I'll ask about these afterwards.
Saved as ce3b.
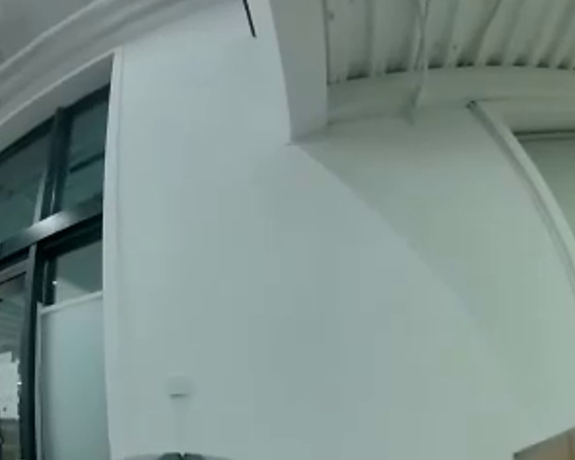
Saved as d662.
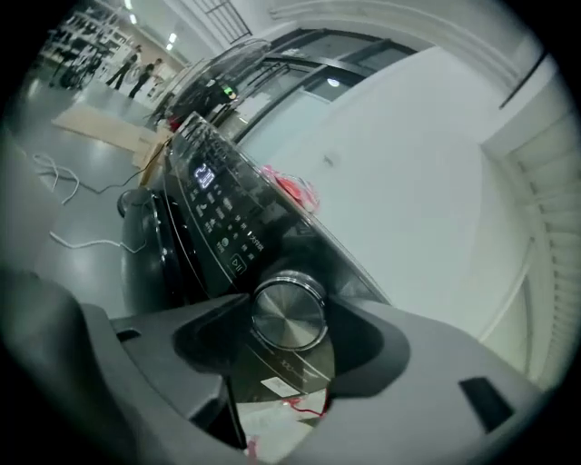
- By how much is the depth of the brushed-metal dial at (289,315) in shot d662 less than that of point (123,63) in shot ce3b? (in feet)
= 8
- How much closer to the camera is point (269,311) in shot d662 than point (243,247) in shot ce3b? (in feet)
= 4
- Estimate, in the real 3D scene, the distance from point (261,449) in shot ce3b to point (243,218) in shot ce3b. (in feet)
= 3
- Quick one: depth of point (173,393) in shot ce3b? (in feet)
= 3
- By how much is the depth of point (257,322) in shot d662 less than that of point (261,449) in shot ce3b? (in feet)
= 3
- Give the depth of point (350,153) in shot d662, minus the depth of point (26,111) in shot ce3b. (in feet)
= -6
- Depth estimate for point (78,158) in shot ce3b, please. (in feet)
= 8
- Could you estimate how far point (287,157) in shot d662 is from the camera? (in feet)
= 3
